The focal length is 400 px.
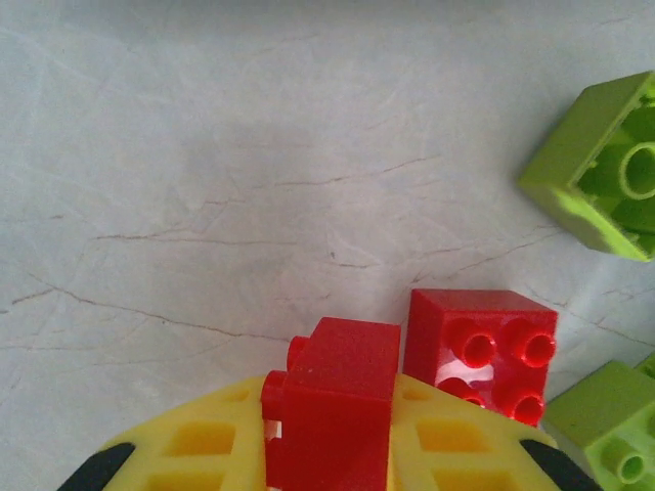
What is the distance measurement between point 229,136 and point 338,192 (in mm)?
30

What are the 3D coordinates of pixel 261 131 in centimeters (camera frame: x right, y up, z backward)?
(-1.5, 2.8, -9.7)

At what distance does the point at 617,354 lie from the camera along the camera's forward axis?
0.13 metres

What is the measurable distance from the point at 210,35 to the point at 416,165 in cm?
5.9

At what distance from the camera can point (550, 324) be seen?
0.327 feet

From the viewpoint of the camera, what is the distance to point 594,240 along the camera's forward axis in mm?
106

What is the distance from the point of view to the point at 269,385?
0.08m

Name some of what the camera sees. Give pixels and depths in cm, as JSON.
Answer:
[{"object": "small red brick", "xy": [343, 384], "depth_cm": 6.9}, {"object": "marbled table", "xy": [206, 153], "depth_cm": 9.6}, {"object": "lime green brick", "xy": [604, 174], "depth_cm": 9.4}]

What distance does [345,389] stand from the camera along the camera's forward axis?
68mm

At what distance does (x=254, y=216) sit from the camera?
10.1 centimetres

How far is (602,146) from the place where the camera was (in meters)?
0.09

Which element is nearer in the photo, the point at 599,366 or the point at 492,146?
the point at 492,146

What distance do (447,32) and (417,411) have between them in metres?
0.09

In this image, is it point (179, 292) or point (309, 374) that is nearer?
point (309, 374)

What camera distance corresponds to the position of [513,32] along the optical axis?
0.10 metres

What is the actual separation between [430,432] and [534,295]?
0.07m

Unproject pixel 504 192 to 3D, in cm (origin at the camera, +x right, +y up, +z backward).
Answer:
(5.1, 1.5, -11.1)
